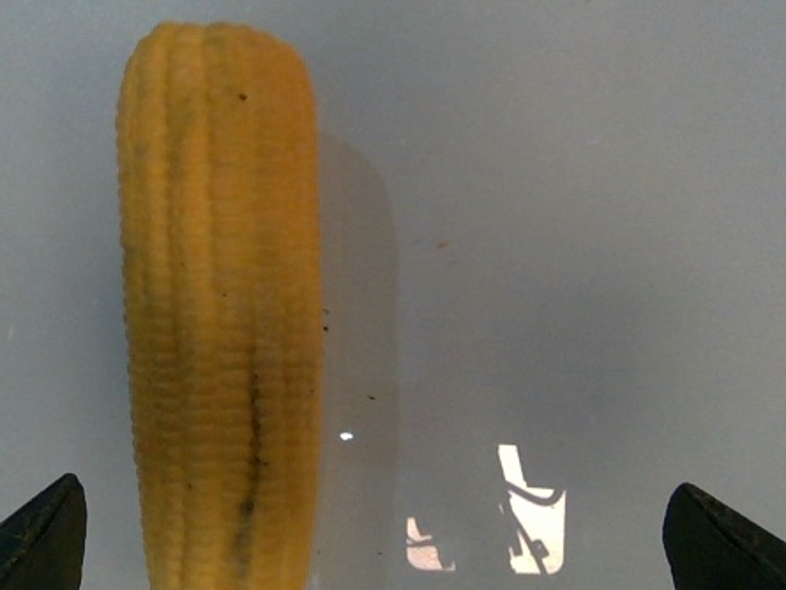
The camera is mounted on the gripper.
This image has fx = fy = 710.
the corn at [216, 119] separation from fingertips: 9 centimeters
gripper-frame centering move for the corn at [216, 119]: left: 3 centimeters / up: 4 centimeters
